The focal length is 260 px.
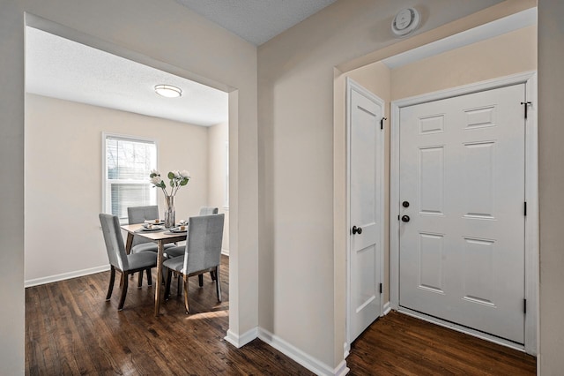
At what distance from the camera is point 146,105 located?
3.89 meters

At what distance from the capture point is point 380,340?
7.07ft

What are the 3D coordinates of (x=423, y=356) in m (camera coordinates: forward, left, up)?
(1.95, -1.06, -1.26)

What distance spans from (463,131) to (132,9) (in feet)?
8.58

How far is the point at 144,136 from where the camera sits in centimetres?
441

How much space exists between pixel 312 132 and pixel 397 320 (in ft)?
6.50

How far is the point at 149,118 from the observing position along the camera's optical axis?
14.7 ft

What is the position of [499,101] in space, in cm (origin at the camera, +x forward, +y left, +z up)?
(210, -176, 70)

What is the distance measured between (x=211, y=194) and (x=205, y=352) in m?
3.58

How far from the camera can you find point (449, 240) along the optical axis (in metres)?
2.34

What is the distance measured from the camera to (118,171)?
4191 millimetres

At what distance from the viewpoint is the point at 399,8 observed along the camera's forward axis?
1.39 meters

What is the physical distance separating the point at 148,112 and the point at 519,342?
17.2ft

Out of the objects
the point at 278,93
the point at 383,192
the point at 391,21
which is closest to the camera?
the point at 391,21

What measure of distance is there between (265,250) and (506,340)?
81.2 inches

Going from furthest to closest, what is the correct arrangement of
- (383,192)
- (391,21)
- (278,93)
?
(383,192), (278,93), (391,21)

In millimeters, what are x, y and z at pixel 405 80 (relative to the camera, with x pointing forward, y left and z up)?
(2592, -1241, 1073)

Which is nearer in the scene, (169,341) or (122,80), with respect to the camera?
(169,341)

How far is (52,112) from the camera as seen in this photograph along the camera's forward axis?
11.6ft

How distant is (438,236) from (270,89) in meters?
2.02

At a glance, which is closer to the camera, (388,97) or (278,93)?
(278,93)

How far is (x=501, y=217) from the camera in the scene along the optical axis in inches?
82.0

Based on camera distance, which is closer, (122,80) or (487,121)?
(487,121)
